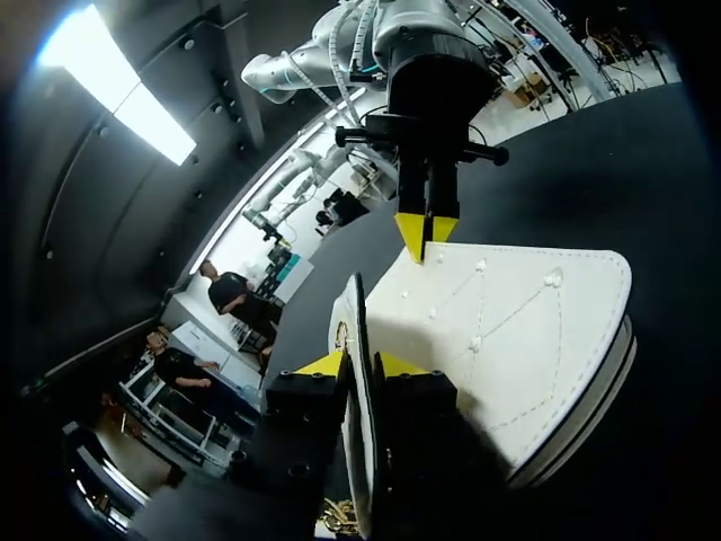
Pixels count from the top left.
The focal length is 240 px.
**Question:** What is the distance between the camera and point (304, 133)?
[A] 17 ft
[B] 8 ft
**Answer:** [A] 17 ft

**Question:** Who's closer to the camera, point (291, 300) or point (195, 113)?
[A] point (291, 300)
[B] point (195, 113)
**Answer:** [A] point (291, 300)

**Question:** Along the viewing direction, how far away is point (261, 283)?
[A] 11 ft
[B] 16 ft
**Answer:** [B] 16 ft

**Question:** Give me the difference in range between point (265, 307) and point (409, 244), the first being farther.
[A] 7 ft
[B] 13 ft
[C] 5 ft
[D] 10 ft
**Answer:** [D] 10 ft

